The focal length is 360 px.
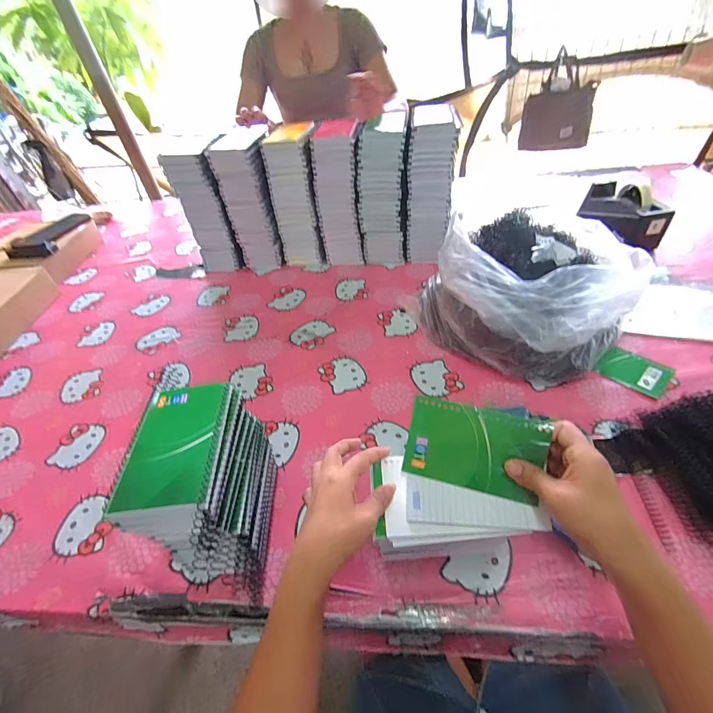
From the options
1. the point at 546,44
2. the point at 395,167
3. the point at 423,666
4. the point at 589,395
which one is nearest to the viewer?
the point at 423,666

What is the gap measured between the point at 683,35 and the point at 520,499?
2103 millimetres

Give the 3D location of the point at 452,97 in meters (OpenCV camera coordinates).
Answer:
(0.408, -1.100, 1.547)

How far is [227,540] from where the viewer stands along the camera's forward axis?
33.7 centimetres

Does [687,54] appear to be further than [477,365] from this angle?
Yes

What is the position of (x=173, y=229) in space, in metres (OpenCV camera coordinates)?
(-0.575, -0.397, 1.138)

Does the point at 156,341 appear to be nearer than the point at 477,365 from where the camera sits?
No

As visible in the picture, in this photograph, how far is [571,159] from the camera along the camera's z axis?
67.73 inches

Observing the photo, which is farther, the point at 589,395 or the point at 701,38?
the point at 701,38

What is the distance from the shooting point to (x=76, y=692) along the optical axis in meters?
1.068

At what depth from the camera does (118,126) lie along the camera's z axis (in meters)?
1.387

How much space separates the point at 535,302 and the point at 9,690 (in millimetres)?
1693

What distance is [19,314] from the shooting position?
0.801m

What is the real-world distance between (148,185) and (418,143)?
126.3cm

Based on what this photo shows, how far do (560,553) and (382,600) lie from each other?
0.675 ft

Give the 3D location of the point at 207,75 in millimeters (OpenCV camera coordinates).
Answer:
(-876, -1653, 2133)

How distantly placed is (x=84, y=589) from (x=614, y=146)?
2315mm

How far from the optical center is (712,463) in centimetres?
43.0

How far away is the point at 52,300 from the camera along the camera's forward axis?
871 mm

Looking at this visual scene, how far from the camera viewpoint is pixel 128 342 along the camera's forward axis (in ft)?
2.458

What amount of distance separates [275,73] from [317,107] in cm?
15.4

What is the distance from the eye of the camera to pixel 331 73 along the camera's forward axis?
1.129 m

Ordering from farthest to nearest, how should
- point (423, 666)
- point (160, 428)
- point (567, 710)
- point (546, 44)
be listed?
point (546, 44), point (423, 666), point (567, 710), point (160, 428)
